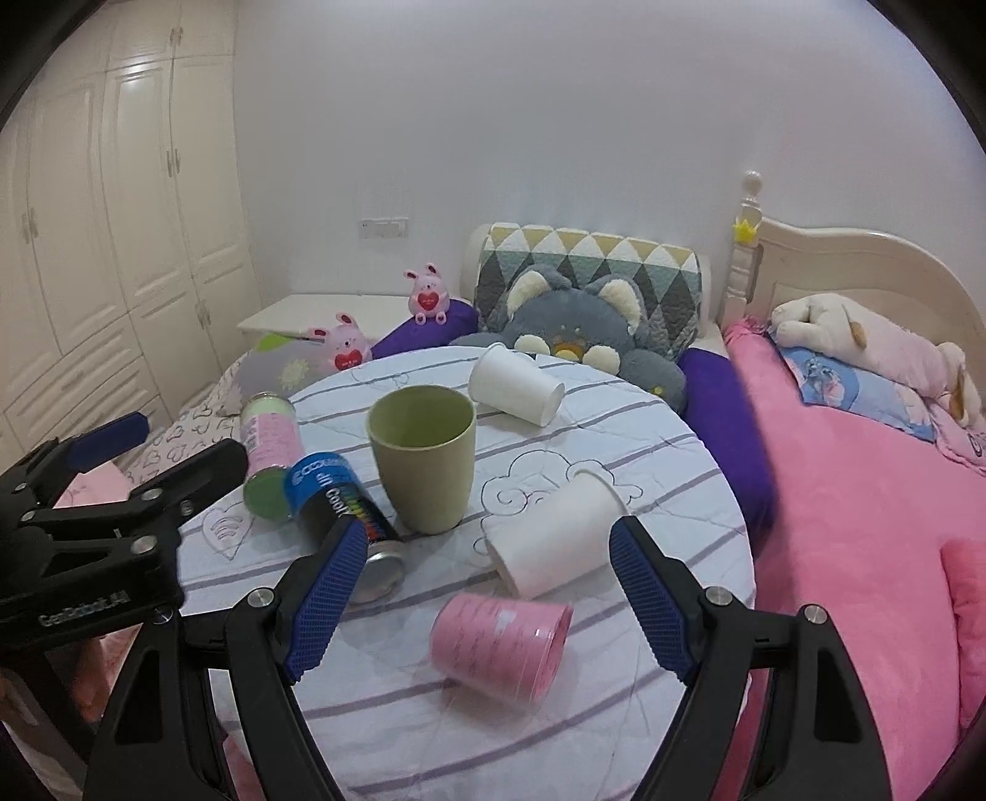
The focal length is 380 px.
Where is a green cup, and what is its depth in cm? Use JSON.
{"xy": [426, 459], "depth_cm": 24.2}
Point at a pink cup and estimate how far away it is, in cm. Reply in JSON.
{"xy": [500, 647], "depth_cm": 17.0}
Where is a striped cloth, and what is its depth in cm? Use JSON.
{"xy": [666, 468], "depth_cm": 34.7}
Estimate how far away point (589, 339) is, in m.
0.91
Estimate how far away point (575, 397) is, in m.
0.45
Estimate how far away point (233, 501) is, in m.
0.31
